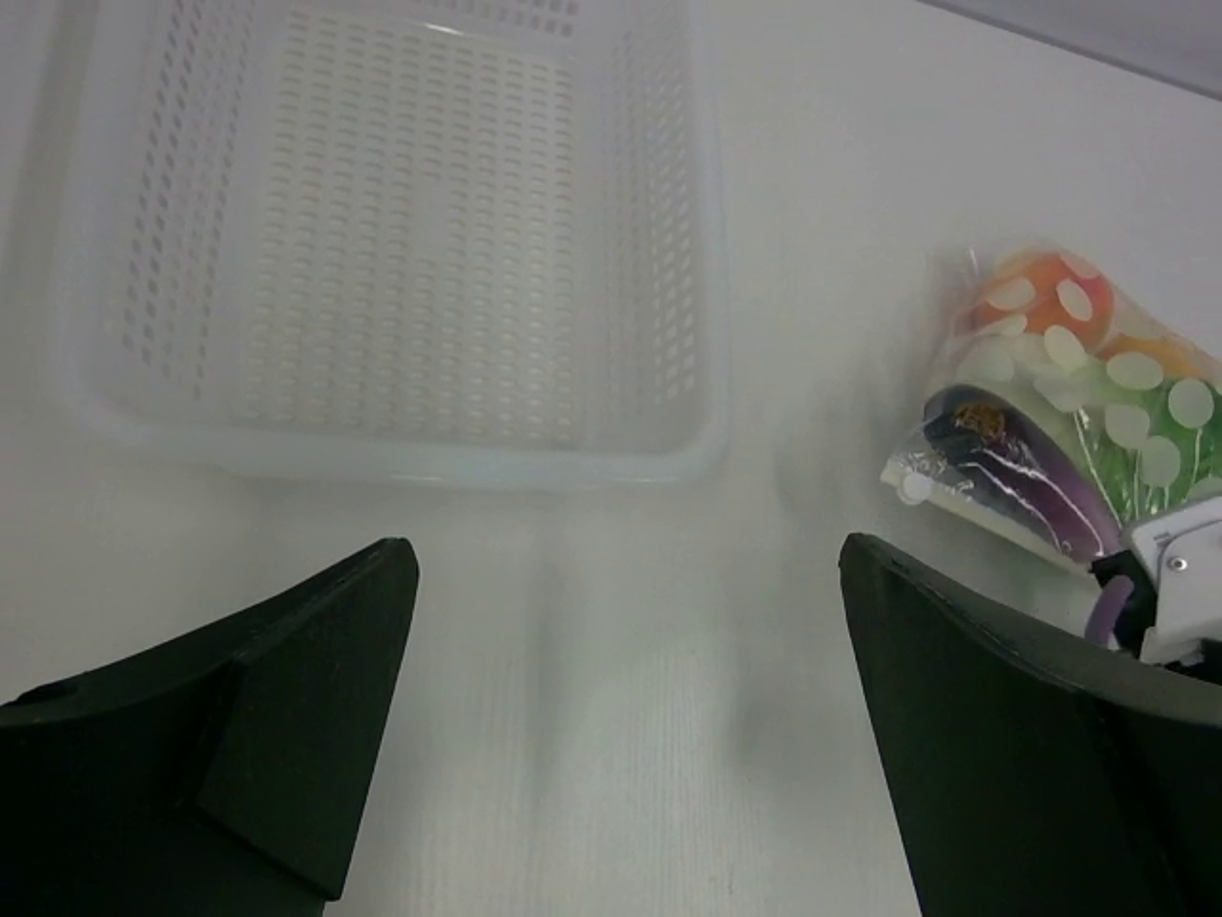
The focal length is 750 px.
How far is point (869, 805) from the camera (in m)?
0.41
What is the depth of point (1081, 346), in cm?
44.3
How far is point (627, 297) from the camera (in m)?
0.41
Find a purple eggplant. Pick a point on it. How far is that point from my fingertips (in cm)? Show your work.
Where the fingertips would meet: pixel (625, 556), depth: about 14.9 cm
Purple eggplant: pixel (1016, 472), depth: about 40.8 cm
Forward = object depth - fingertip depth = 40.8 - 14.9 = 25.9 cm
Right of the fingertips: about 21.7 cm
Down from the fingertips: about -1.2 cm
Distance = sqrt(forward^2 + right^2 + down^2) = sqrt(25.9^2 + 21.7^2 + (-1.2)^2) = 33.8 cm
